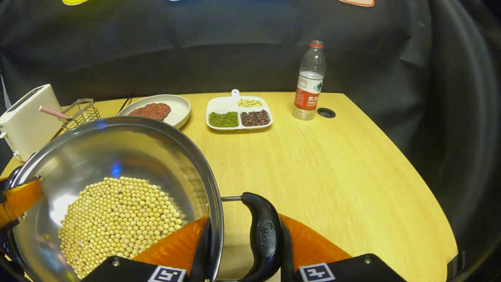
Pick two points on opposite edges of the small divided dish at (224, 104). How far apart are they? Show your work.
True span ≈ 16.6 cm
Opposite edges: (206, 110), (269, 108)
Span in the image = √((269 - 206)² + (110 - 108)²) = 63 px
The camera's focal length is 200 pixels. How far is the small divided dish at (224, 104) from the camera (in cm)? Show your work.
Depth = focal length × true span / span in the image = 200 × 16.6 / 63 = 52.7 cm
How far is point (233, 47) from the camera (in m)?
0.522
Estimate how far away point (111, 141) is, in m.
0.216
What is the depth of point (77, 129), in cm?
20.1
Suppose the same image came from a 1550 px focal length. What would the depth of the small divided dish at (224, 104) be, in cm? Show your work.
Depth = focal length × true span / span in the image = 1550 × 16.6 / 63 = 408.4 cm
